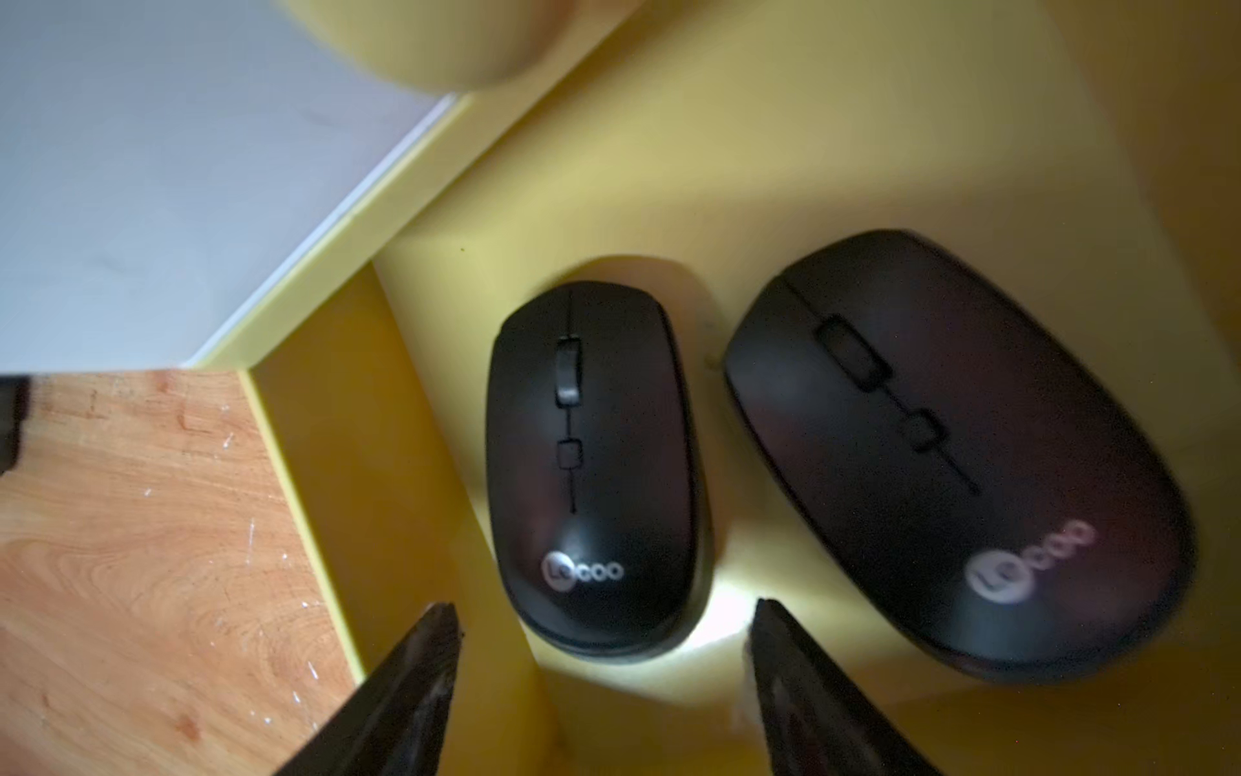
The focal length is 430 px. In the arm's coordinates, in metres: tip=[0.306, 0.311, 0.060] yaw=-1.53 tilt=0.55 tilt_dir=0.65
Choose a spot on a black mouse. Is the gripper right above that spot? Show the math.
Black mouse: at (984, 491)
Where the gripper would land: (618, 616)
Error right in the image ≈ 0.069 m
Error up in the image ≈ 0.032 m
Image right, in the arm's axes = (cos(yaw), sin(yaw)) = (cos(-1.53), sin(-1.53)) = (0.041, -0.999)
Image up, in the arm's axes = (-sin(yaw), cos(yaw)) = (0.999, 0.041)
Move = error right · image right + error up · image up = 0.069 · (0.041, -0.999) + 0.032 · (0.999, 0.041) = (0.035, -0.068) m
Goal = tip + move = (0.306, 0.311) + (0.035, -0.068) = (0.341, 0.243) m
Length of the move = √(0.035² + (-0.068)²) = 0.076 m
Lined up (within 0.02 m)? 0.076 ≥ 0.02, so no
